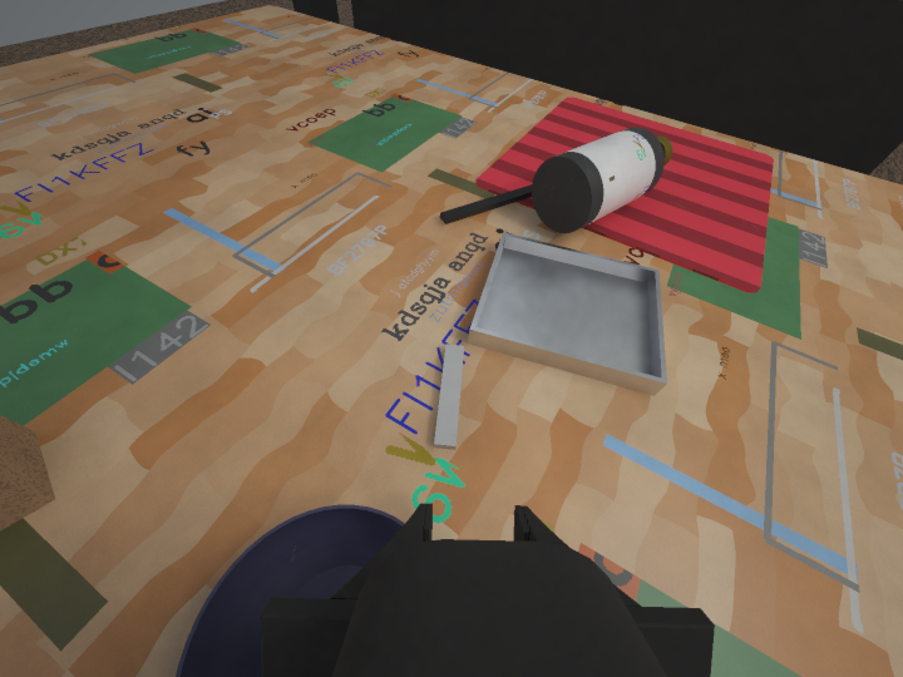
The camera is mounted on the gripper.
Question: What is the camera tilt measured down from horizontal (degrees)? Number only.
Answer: 53

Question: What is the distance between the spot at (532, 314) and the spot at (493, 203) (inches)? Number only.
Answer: 5

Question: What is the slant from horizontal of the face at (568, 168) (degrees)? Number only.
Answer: 89

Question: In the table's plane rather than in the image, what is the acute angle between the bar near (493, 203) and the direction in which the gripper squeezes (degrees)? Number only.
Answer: 33

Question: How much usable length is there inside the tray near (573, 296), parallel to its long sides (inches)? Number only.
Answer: 5

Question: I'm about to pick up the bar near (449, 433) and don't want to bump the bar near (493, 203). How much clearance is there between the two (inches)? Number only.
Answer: 5

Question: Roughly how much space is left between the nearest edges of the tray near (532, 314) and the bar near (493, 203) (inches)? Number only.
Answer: 2

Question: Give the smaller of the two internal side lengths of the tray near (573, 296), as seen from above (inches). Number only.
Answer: 4

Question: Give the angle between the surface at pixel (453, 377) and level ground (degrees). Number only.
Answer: 0

